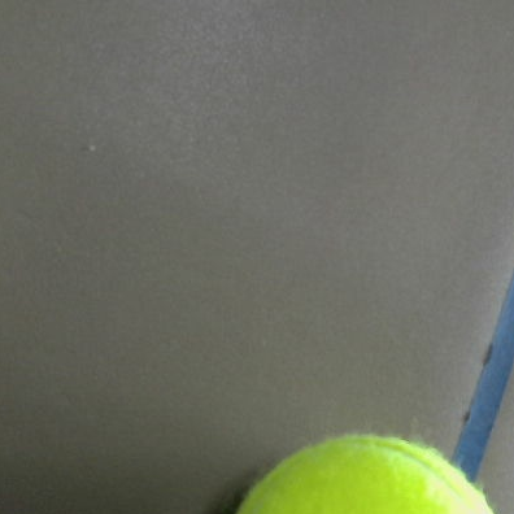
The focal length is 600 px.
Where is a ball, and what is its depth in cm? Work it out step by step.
Pixel: (352, 492)
Edges: (249, 492), (480, 492)
Apparent span = 480 - 249 = 231 px
Real span ≈ 5.8 cm
Depth = focal length × real span / apparent span = 600 × 5.8 / 231 = 15.1 cm
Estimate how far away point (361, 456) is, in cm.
14.8
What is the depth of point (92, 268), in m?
0.154
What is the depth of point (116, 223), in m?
0.156
